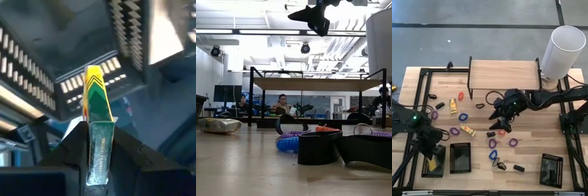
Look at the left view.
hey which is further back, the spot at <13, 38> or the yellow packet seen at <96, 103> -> The spot at <13, 38> is deeper.
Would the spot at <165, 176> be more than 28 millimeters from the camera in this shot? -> Yes.
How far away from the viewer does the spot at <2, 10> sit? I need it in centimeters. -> Around 12.9 centimeters.
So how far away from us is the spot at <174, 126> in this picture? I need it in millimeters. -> It's 604 millimeters away.
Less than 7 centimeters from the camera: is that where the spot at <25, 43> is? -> No.
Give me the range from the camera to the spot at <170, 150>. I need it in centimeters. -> Close to 59.1 centimeters.
